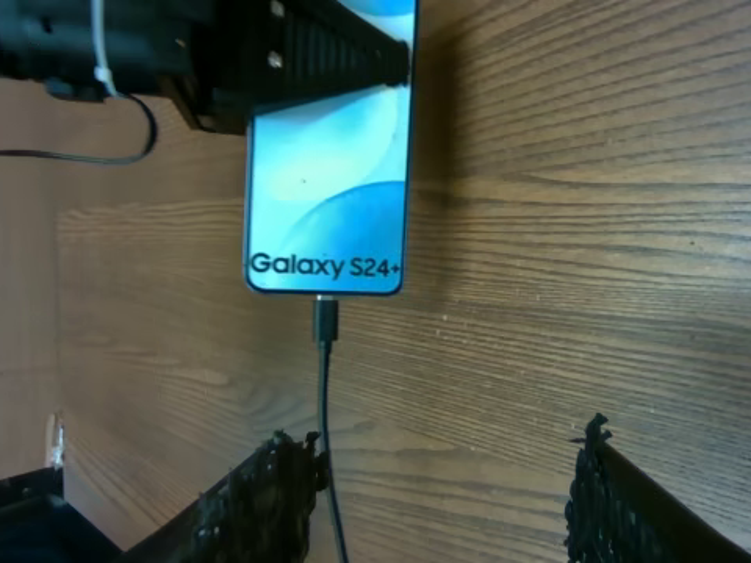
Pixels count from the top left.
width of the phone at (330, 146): 2.9 inches
